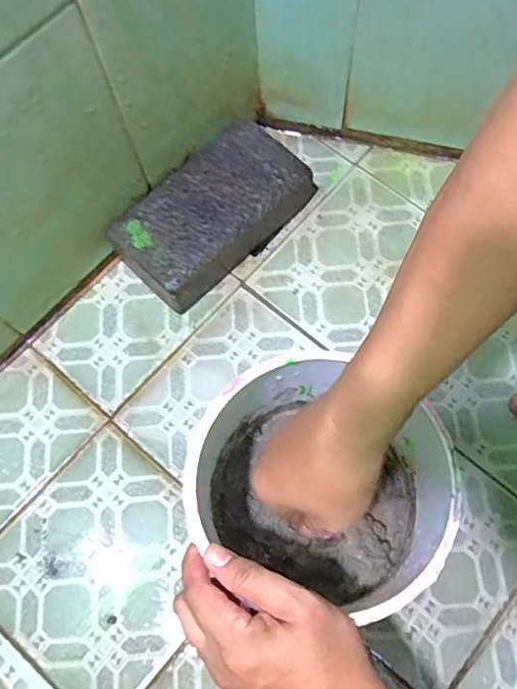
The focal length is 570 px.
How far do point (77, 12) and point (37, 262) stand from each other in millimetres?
225

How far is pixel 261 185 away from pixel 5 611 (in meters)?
0.485

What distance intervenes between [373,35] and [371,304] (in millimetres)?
260

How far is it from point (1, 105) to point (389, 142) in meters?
0.436

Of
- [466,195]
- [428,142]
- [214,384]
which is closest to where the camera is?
[466,195]

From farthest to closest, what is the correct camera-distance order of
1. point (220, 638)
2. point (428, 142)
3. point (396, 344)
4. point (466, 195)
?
point (428, 142)
point (220, 638)
point (396, 344)
point (466, 195)

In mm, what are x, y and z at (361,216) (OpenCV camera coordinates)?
(120, -148, 662)

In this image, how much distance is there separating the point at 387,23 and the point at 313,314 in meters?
0.285

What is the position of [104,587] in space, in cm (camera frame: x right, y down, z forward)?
(-14.4, 22.8, 52.8)

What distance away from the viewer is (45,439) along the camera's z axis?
22.80 inches

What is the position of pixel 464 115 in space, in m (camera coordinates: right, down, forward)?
(0.218, -0.242, 0.607)

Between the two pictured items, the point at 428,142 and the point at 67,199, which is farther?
the point at 428,142

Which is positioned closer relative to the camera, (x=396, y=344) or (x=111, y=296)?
(x=396, y=344)

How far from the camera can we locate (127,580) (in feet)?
1.733

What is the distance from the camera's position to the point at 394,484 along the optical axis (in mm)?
524

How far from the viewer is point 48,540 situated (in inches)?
21.36

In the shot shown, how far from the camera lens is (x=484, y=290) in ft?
0.789

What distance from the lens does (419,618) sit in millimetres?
504

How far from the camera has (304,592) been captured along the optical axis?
0.324 meters

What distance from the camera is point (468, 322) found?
24.8 centimetres

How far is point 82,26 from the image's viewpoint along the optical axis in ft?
1.444

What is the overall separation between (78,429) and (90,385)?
0.155 ft
